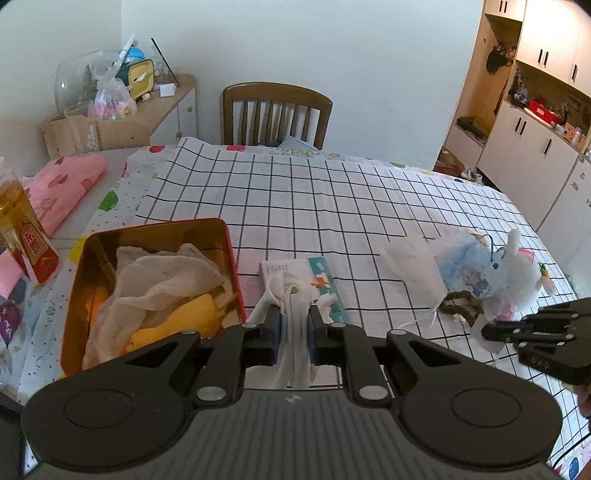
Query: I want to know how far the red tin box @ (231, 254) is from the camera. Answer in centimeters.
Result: about 28.7 cm
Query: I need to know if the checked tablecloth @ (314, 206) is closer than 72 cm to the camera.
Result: yes
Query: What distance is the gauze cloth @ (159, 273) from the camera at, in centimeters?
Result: about 28.1 cm
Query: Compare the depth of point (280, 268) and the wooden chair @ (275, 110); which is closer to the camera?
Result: point (280, 268)
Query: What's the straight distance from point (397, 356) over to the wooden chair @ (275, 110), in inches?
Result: about 47.1 in
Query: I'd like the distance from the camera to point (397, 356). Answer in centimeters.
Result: about 8.0 cm
